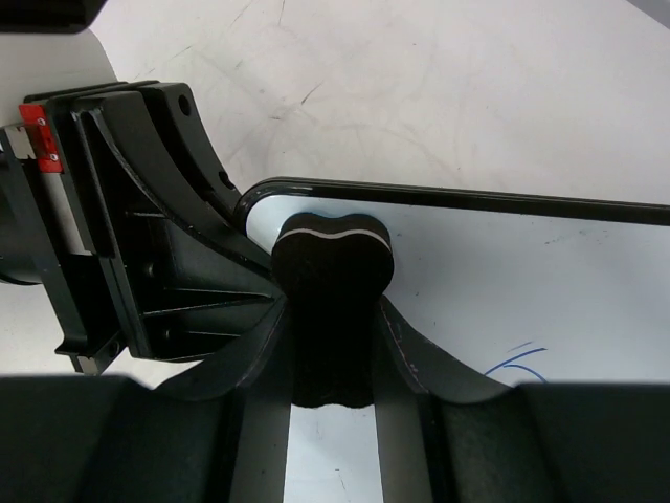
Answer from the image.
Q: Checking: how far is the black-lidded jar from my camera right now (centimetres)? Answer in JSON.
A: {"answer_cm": null}
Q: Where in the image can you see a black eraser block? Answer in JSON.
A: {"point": [333, 262]}
